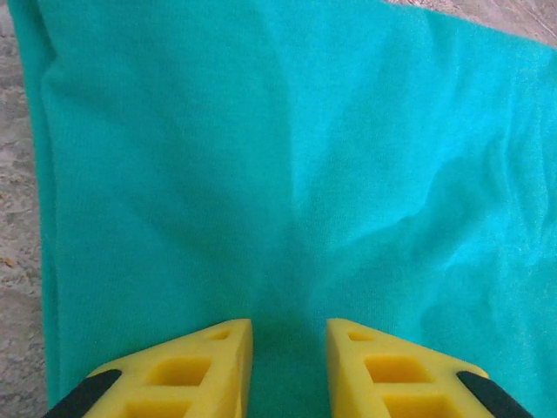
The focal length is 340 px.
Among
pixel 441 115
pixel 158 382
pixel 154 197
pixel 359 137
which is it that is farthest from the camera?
pixel 441 115

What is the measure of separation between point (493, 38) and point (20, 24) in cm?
20.4

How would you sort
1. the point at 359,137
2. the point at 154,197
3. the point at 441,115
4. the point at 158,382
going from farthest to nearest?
the point at 441,115, the point at 359,137, the point at 154,197, the point at 158,382

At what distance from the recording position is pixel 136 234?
87 mm

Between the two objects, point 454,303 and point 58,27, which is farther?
point 454,303

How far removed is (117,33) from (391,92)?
3.94 inches

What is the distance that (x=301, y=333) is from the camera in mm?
102

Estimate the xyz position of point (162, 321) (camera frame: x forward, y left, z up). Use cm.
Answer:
(8.6, 3.0, -2.8)

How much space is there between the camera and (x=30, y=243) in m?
0.080

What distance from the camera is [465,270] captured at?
141mm

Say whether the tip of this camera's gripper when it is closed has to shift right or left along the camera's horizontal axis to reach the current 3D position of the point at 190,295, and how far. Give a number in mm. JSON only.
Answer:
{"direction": "left", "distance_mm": 26}

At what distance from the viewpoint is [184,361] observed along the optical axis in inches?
2.83

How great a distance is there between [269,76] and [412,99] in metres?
0.066

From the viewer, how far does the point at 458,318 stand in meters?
0.134

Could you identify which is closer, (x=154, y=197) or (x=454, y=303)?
(x=154, y=197)

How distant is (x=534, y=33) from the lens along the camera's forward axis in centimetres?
21.7

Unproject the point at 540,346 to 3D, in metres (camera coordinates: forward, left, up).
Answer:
(0.155, -0.118, -0.063)

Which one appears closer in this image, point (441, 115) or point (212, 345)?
point (212, 345)

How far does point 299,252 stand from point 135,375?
56 mm

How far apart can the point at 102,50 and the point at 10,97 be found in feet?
0.082

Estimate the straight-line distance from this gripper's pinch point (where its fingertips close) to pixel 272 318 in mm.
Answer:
8

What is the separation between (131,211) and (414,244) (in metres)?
0.099

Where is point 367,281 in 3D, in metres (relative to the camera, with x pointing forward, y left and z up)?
(0.115, -0.029, -0.024)

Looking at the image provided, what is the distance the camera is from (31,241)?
81 millimetres

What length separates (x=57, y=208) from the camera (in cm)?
8.1

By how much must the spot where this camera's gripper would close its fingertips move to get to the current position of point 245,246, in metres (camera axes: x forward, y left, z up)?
(0.005, 0.012, 0.024)

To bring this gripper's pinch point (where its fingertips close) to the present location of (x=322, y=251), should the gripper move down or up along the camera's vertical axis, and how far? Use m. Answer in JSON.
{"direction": "up", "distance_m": 0.022}
